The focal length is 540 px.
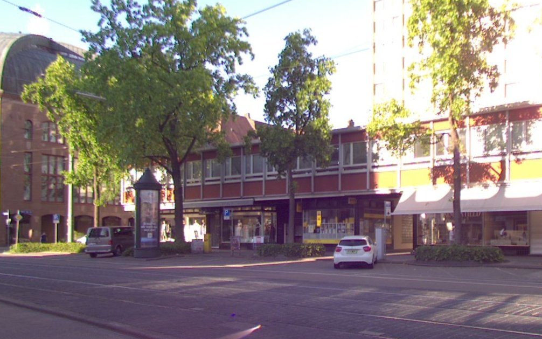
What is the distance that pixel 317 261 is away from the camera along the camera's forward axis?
28.8m

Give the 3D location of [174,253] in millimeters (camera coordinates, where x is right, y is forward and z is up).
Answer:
(-6265, 36259, -5397)

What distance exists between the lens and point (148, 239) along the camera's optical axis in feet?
108

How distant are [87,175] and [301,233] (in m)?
17.5

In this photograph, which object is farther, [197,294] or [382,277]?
[382,277]

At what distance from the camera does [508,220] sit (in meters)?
32.9

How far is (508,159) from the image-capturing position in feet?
90.0

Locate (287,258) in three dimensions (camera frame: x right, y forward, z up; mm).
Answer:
(1001, 30154, -4895)

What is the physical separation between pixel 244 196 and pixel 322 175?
729 cm

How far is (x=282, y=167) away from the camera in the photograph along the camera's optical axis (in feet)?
112

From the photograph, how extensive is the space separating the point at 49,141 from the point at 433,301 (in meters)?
63.4

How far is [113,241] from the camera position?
3554cm

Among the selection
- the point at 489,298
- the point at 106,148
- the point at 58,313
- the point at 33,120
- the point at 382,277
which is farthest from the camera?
the point at 33,120

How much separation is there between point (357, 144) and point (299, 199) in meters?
5.83

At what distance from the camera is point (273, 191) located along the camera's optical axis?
38916 millimetres

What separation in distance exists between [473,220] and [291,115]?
13.5m

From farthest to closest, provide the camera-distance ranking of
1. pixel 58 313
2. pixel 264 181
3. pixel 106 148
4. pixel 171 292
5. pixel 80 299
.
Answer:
pixel 106 148 > pixel 264 181 > pixel 171 292 > pixel 80 299 > pixel 58 313

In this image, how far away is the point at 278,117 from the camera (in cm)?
3472

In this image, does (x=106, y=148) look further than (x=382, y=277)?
Yes

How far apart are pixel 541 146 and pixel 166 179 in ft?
97.9

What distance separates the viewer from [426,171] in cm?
3091

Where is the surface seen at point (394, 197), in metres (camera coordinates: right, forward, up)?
(8.09, 34.50, -1.74)

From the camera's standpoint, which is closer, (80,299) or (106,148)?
(80,299)
